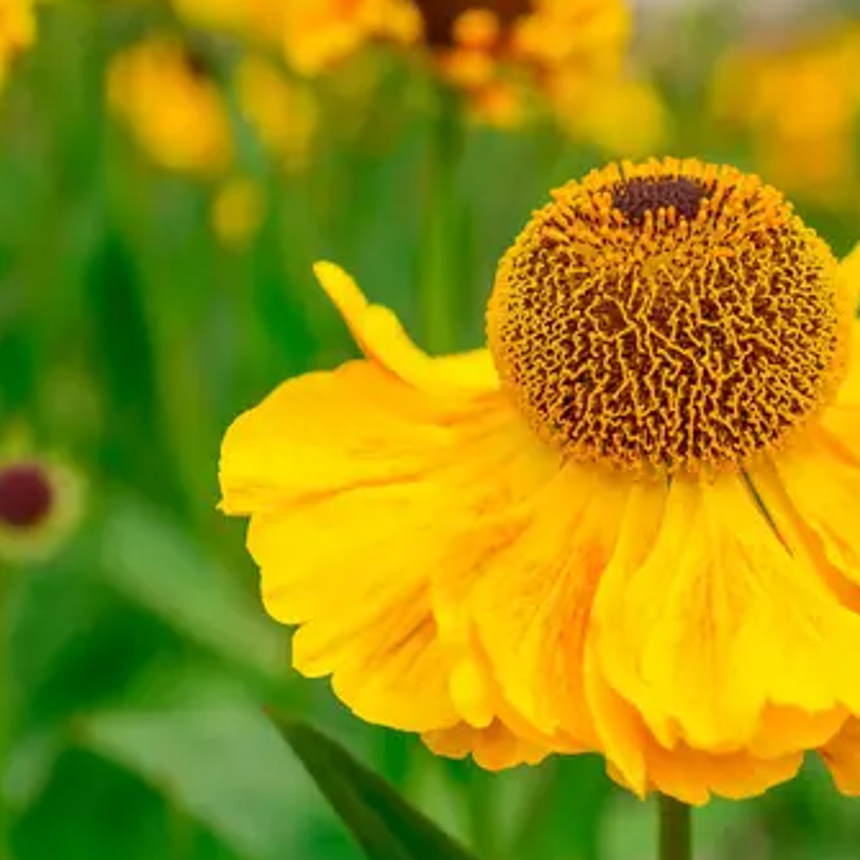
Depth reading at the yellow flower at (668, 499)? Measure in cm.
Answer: 16.7cm
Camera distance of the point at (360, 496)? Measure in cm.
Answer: 16.4cm
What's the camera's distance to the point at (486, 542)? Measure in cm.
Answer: 16.3cm
